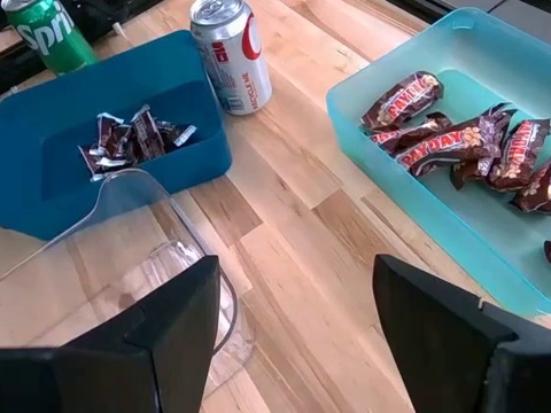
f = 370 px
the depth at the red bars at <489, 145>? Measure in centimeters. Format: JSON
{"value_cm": 31.3}
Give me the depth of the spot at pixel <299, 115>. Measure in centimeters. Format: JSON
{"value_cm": 43.1}
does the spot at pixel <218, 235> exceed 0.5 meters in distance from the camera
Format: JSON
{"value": false}
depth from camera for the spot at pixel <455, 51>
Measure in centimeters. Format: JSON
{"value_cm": 40.3}
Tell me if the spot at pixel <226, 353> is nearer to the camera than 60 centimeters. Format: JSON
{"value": true}
